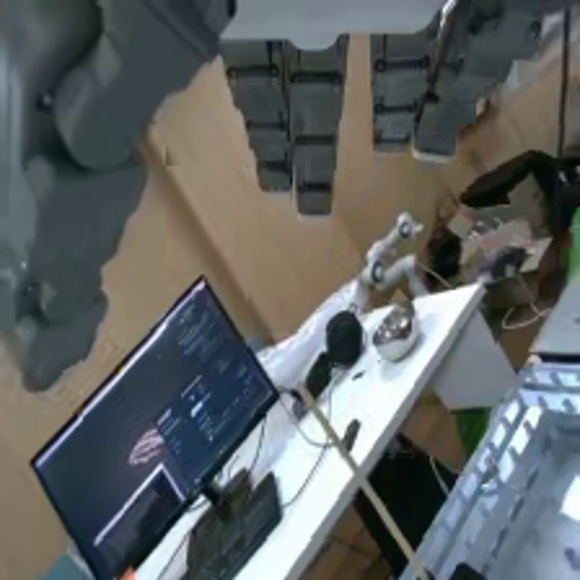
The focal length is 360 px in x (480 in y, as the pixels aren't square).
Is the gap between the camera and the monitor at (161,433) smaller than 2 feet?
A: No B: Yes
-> A
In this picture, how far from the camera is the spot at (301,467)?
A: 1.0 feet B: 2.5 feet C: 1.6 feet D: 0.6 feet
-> B
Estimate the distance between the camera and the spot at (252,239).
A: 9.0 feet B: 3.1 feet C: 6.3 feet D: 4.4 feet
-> A
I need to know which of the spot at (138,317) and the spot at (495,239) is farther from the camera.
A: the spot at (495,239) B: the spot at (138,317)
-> B
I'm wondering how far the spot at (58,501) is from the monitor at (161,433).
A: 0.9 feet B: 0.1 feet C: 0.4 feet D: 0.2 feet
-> A
